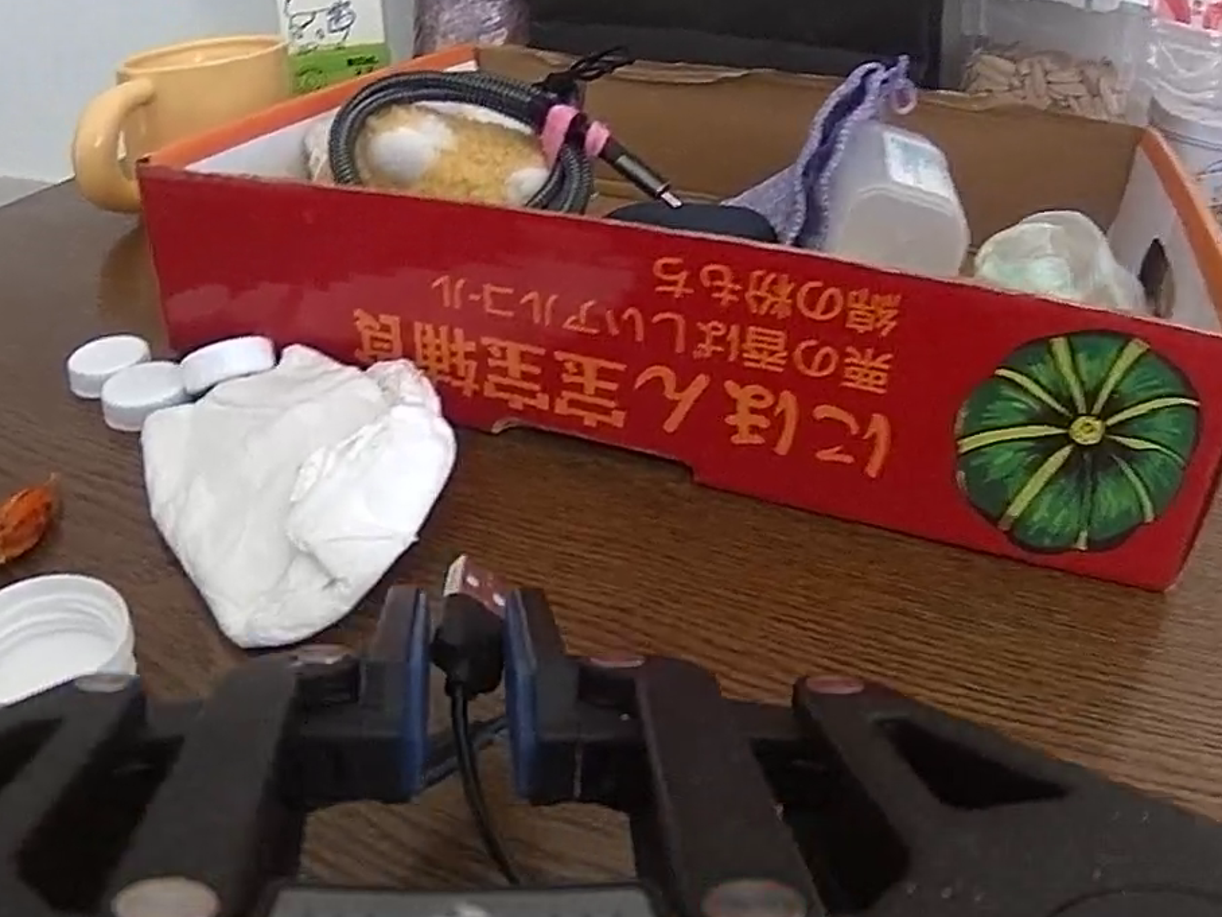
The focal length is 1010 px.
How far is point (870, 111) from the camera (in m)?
0.297
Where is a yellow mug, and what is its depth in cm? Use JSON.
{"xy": [190, 86], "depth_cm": 47.2}
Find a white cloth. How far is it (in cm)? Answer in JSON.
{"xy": [295, 482], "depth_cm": 23.9}
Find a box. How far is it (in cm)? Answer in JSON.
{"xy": [945, 410], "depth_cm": 21.1}
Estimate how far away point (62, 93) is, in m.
1.089
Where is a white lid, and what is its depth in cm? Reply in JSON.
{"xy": [100, 360], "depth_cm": 32.4}
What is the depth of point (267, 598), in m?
0.214
